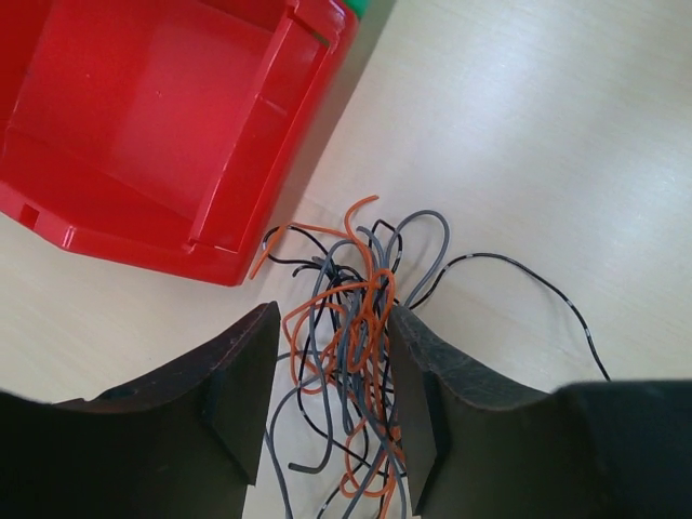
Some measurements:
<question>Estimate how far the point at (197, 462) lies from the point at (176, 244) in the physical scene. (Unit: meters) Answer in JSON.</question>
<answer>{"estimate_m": 0.108}</answer>
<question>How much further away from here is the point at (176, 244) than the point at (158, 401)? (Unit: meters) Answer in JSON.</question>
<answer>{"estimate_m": 0.096}</answer>
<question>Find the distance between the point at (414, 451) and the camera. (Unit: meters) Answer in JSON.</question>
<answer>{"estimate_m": 0.094}</answer>
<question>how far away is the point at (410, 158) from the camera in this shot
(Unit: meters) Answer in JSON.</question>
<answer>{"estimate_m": 0.187}</answer>
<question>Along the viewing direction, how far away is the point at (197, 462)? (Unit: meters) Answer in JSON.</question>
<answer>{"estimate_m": 0.072}</answer>
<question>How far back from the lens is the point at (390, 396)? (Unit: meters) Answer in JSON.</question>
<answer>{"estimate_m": 0.174}</answer>
